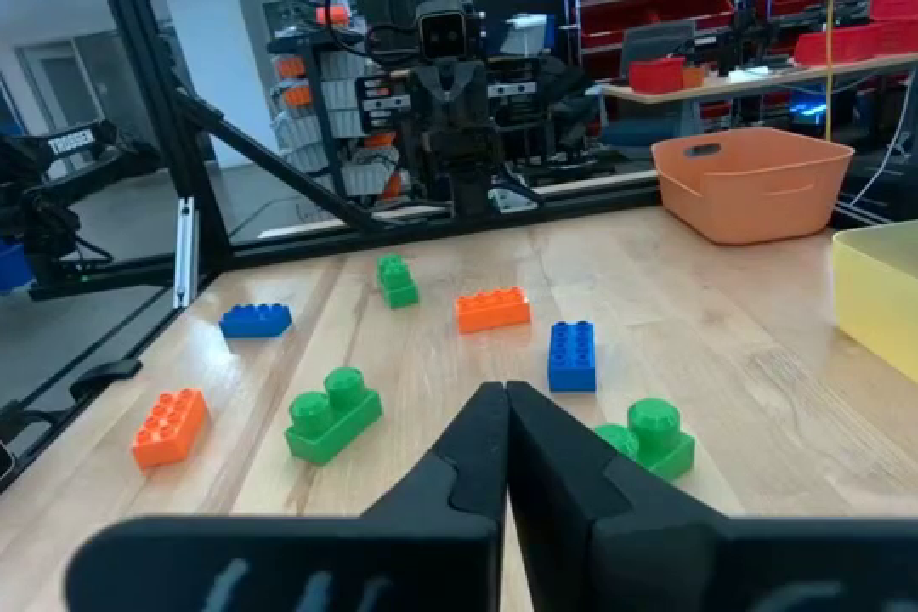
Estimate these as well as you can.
To drag the orange block located at column 167, row 432 toward the middle of the image, which side of it do you hold, right or left?
Options: left | right
right

If I poke the orange block located at column 167, row 432 on its left side, will it slide toward the centre of the photo?
Options: no | yes
yes

